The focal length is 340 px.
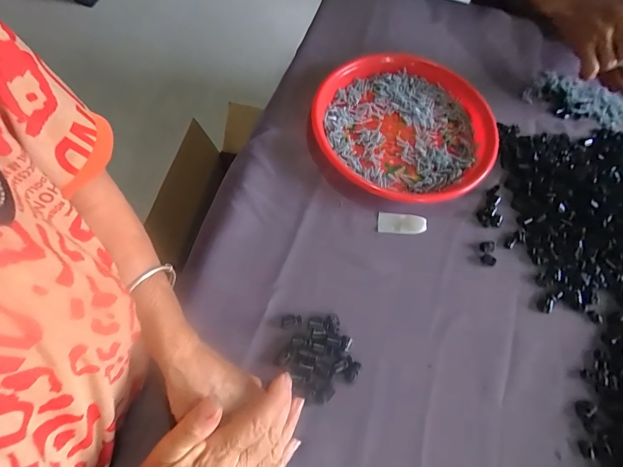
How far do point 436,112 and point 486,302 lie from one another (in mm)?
266

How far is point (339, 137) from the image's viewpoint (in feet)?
1.452

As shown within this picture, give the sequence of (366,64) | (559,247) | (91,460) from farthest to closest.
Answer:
(366,64)
(559,247)
(91,460)

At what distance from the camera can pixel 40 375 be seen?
0.188m

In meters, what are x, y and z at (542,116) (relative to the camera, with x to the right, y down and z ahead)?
(0.336, -0.170, 0.490)

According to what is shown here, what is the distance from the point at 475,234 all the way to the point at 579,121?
258 mm

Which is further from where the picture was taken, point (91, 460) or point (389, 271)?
point (389, 271)

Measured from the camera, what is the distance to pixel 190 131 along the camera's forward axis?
727mm

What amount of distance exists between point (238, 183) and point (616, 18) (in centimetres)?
46.5

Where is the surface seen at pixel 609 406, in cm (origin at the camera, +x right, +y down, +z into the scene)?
(29.2, 16.9, 33.1)

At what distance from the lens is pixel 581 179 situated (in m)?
0.416

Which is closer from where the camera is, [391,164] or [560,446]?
[560,446]

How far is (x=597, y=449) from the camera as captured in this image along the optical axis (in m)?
0.319

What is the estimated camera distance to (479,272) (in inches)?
15.31

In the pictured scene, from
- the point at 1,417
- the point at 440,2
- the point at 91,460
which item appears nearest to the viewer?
the point at 1,417

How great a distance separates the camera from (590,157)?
43.9 centimetres

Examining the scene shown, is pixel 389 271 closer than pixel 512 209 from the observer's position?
Yes

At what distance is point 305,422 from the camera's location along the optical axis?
318 mm

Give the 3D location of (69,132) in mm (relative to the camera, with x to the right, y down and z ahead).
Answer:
(-162, -68, 225)

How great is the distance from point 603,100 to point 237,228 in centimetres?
55.7

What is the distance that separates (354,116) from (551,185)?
0.263m

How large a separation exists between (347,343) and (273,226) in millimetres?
154

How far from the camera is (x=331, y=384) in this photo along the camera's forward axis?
32.3 centimetres
